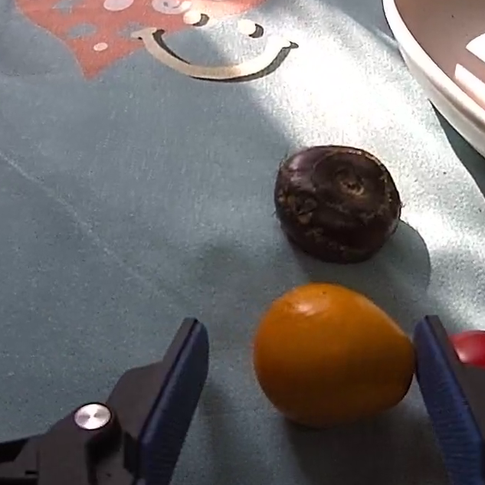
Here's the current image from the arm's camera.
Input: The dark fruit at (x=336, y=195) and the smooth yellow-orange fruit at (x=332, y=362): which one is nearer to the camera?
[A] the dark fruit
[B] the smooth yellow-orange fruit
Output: [B] the smooth yellow-orange fruit
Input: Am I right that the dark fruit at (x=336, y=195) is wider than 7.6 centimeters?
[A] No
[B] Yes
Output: [A] No
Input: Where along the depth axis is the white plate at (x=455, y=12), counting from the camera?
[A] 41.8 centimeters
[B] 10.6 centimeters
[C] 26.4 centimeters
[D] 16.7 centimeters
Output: [C] 26.4 centimeters
